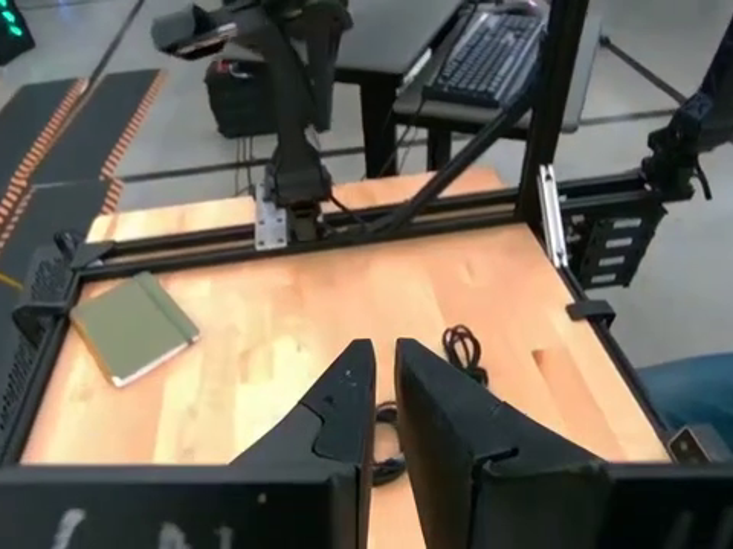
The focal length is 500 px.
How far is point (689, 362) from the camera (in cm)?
79.2
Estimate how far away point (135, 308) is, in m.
0.728
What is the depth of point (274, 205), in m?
0.834
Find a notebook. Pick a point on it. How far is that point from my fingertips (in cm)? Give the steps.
Where the fingertips would meet: pixel (392, 365), depth ≈ 11.0 cm
Notebook: pixel (133, 325), depth ≈ 70.3 cm
Forward = object depth - fingertip depth = 70.3 - 11.0 = 59.3 cm
Right of the fingertips ≈ -31.3 cm
Down from the fingertips ≈ 4.8 cm
Total distance = √(forward² + right² + down²) = √(59.3² + (-31.3)² + 4.8²) = 67.2 cm
